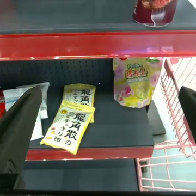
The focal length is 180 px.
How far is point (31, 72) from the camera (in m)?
0.745
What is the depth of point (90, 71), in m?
0.744
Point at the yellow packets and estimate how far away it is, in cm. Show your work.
Position in the image: (72, 122)
Edge pixels: (53, 119), (84, 132)
Size in the image = sqrt((84 - 53)**2 + (132 - 119)**2) = 34 px
Real size ~ 12.4 cm
Depth = focal length * real size / size in the image = 180 * 12.4 / 34 = 65.6 cm
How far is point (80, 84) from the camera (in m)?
0.782
